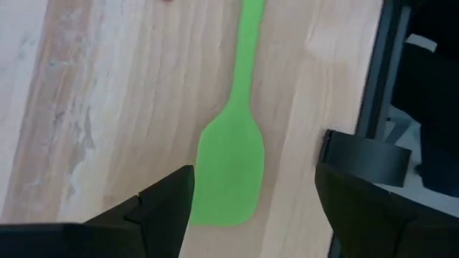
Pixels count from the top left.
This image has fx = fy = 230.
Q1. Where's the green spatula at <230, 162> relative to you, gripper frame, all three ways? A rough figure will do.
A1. 11 mm to the left, 0 mm up and 9 mm forward to reach the green spatula at <230, 162>.

